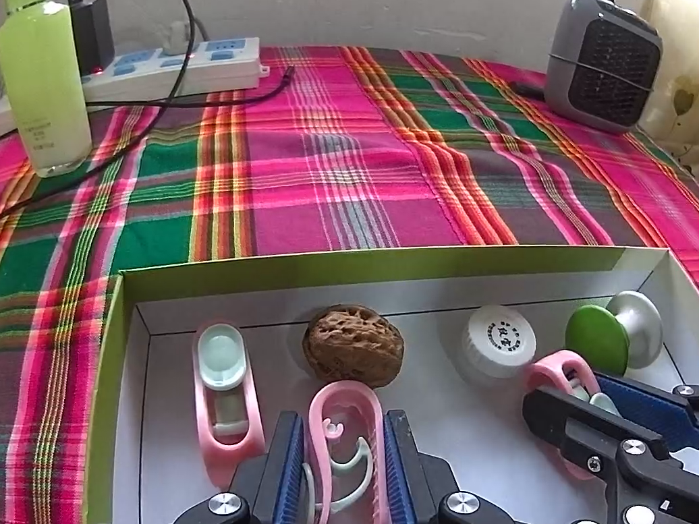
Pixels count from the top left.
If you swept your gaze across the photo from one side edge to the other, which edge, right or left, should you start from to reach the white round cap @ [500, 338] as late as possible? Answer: left
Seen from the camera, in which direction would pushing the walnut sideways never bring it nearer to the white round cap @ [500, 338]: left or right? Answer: left
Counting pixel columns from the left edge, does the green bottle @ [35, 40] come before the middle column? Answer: yes
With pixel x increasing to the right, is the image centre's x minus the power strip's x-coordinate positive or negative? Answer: positive
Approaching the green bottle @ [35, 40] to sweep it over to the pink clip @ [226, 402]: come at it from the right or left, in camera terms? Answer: left
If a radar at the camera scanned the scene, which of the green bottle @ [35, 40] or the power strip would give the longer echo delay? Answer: the power strip
